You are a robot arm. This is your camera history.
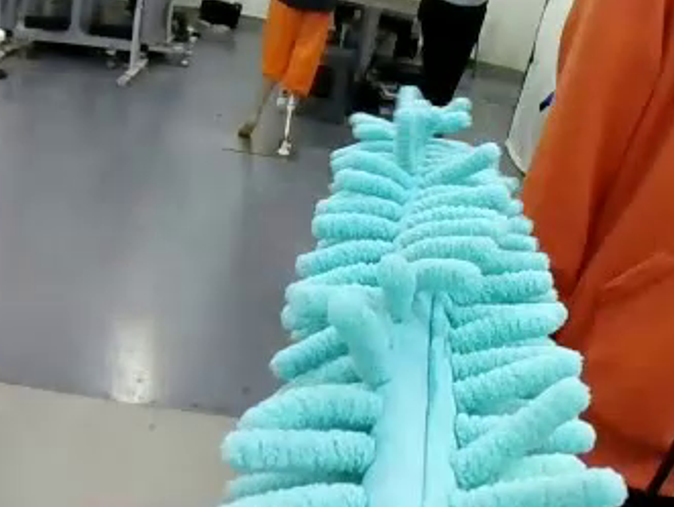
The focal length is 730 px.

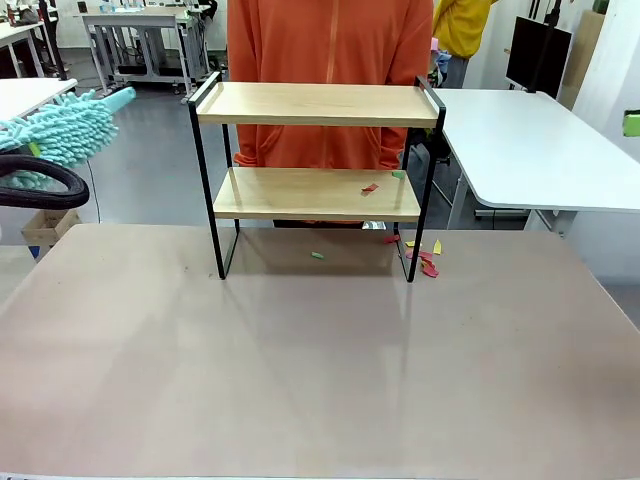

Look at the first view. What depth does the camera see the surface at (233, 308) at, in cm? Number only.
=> 237
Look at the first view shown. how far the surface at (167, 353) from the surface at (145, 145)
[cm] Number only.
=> 168
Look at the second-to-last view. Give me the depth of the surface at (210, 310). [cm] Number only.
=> 233
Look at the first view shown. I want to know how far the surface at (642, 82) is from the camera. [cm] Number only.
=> 55
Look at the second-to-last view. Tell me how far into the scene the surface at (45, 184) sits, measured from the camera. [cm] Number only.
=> 292
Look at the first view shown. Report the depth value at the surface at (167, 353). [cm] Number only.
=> 208
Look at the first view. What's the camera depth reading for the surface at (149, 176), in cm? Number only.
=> 316
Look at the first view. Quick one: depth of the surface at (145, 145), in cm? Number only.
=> 349
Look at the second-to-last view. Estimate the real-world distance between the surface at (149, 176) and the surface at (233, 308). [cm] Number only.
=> 107
